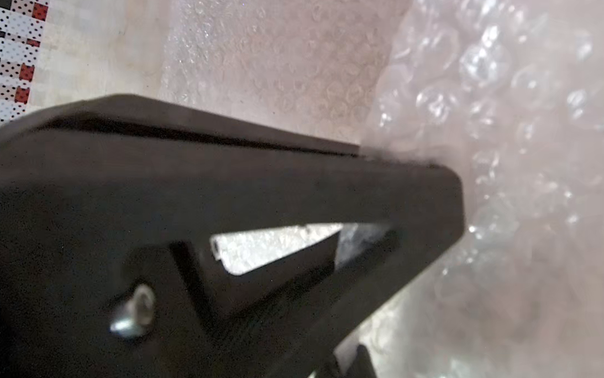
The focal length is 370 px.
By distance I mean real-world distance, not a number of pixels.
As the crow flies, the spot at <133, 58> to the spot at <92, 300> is 0.315 meters.
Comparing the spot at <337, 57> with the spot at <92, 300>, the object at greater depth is the spot at <337, 57>.
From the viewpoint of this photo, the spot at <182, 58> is 0.279 meters away.
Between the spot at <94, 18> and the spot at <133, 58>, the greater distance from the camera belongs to the spot at <94, 18>.
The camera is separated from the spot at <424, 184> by 0.075 meters.
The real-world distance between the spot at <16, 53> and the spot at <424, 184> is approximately 0.627 meters.
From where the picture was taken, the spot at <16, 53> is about 0.527 meters away.
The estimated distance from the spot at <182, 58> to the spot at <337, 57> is 0.143 meters.
